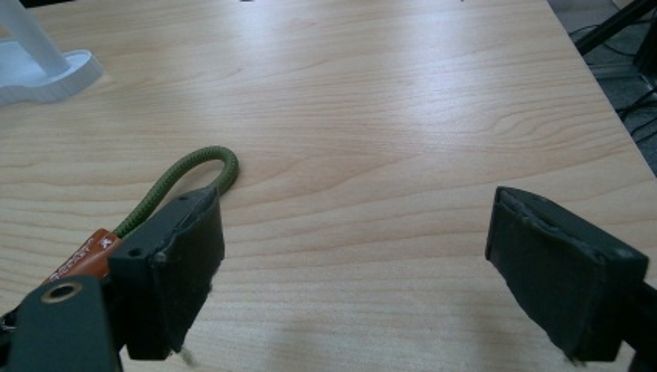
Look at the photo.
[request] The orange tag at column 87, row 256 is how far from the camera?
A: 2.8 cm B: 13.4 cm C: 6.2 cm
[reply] B: 13.4 cm
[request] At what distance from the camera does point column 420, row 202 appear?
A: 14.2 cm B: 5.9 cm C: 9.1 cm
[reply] A: 14.2 cm
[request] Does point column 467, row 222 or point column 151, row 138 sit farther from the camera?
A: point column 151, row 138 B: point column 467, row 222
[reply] A: point column 151, row 138
